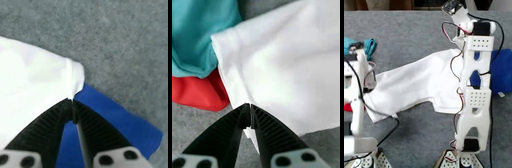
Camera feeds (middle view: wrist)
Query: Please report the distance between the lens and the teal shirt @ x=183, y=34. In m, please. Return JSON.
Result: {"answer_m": 0.110}
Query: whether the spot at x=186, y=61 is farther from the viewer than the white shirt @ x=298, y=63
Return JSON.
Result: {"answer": false}
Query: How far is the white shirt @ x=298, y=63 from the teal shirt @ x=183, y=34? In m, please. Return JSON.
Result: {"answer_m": 0.111}
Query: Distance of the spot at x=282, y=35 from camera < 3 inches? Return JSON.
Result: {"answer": false}
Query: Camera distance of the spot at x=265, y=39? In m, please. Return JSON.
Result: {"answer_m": 0.150}
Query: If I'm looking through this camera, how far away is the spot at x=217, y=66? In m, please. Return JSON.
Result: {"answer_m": 0.159}
